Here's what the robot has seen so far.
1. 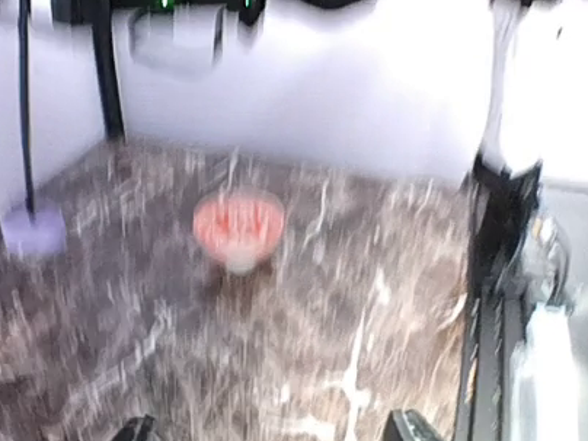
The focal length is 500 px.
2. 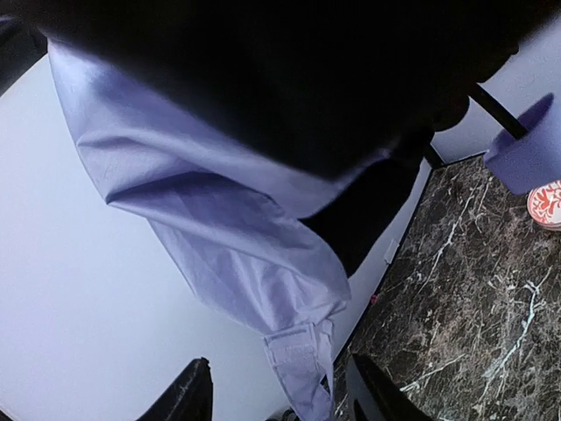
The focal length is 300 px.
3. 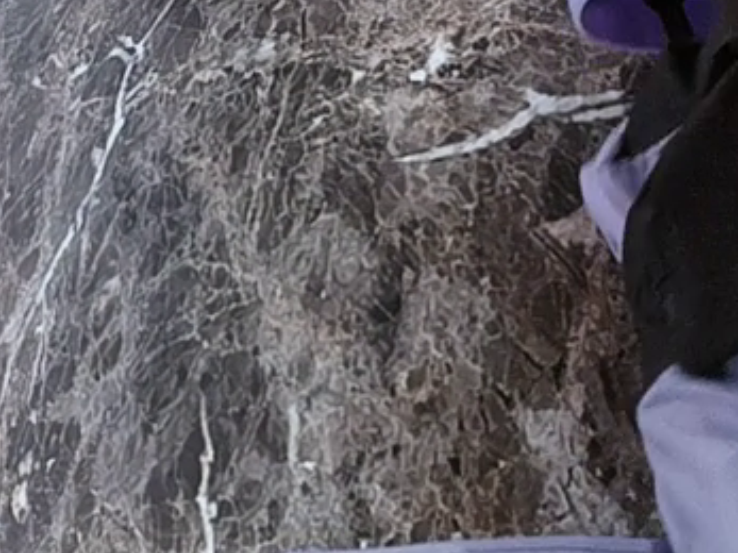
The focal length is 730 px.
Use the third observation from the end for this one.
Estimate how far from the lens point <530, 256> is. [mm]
636
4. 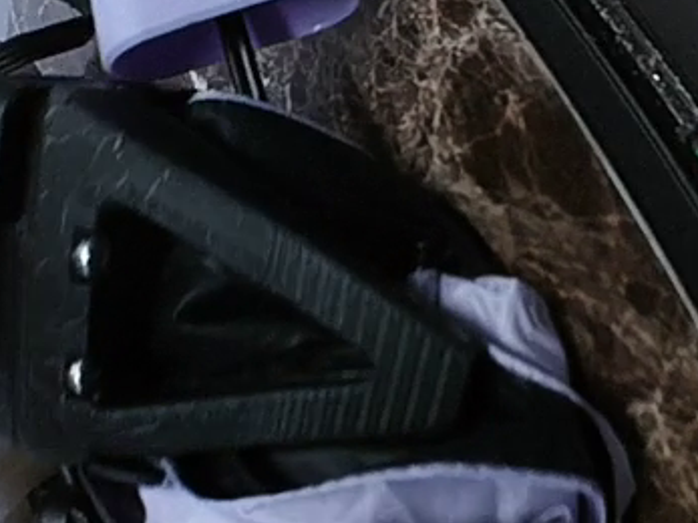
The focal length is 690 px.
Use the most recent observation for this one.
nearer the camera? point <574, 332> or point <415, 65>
point <574, 332>
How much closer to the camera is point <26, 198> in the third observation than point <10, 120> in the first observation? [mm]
400
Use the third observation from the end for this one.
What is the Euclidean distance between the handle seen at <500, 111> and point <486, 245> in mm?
504
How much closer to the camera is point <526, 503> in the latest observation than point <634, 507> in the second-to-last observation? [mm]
61
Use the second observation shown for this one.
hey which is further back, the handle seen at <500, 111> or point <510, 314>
point <510, 314>
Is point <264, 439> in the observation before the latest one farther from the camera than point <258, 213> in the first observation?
No.
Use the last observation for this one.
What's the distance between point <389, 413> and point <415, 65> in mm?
71
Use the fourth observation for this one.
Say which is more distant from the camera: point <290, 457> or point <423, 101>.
point <423, 101>
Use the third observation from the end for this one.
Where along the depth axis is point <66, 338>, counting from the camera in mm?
430
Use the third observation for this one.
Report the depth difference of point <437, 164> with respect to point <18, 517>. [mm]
-35
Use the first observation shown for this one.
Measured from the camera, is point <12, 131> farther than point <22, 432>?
Yes.
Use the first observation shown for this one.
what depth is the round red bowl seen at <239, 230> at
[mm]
672
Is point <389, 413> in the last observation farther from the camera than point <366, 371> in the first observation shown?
No.
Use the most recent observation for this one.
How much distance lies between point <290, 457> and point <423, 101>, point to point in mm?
72
